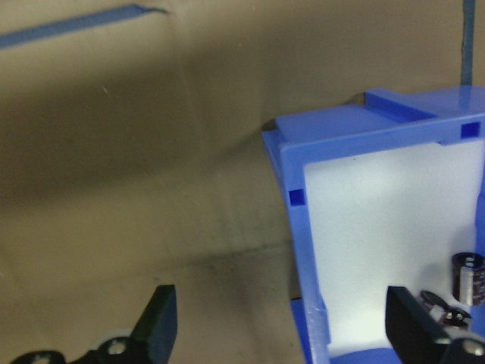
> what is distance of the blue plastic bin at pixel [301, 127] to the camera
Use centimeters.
27.5 cm
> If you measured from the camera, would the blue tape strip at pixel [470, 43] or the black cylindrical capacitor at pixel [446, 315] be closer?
the blue tape strip
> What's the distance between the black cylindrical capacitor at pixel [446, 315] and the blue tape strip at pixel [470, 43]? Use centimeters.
26.8 cm
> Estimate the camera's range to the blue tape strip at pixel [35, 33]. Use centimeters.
27.7 cm
